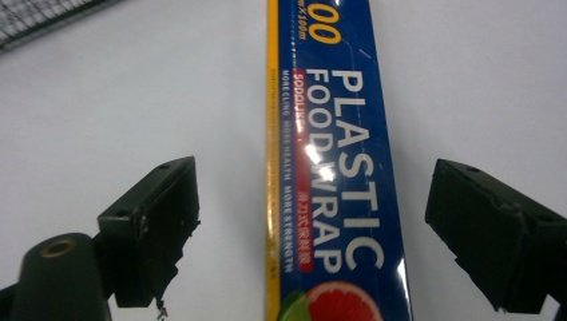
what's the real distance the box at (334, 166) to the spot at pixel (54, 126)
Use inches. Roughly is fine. 7 in.
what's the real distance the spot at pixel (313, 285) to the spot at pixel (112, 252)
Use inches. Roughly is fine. 3 in.
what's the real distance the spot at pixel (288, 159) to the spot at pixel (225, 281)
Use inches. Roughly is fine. 3 in.
